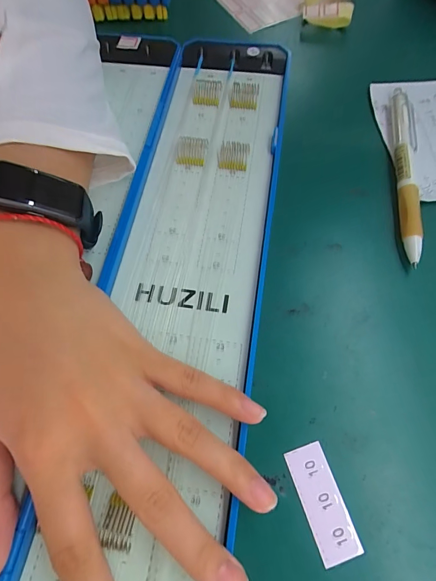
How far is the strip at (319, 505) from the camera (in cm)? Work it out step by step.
Edge pixels: (299, 447), (345, 562)
Physical span parallel to the image plane ≈ 5.5 cm
Span in the image = √((345 − 299)² + (562 − 447)²) = 124 px
Focal length ≈ 350 px
Depth = focal length × physical span / span in the image = 350 × 5.5 / 124 = 15.5 cm
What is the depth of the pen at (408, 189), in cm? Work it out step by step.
Edge pixels: (397, 89), (414, 267)
Physical span parallel to the image plane ≈ 11.7 cm
Span in the image = √((414 − 397)² + (267 − 89)²) = 179 px
Depth = focal length × physical span / span in the image = 350 × 11.7 / 179 = 22.9 cm
